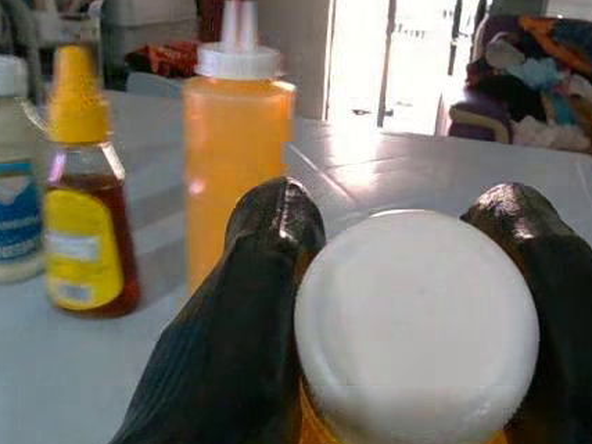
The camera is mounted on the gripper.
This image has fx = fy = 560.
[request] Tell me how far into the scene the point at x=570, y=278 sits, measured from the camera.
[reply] about 6.4 centimeters
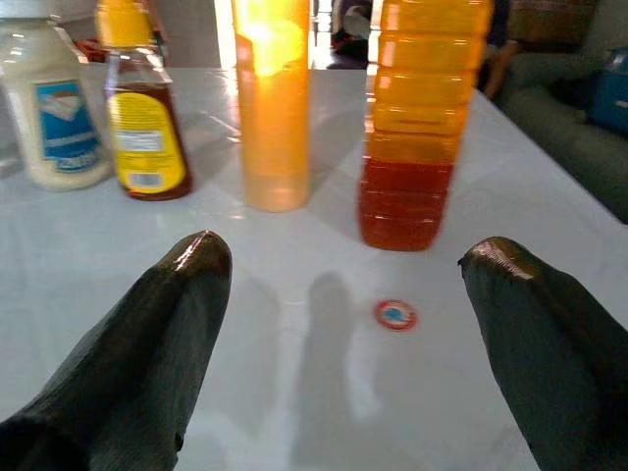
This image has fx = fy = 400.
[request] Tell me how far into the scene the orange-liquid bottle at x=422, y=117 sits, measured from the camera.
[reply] about 22.0 centimeters
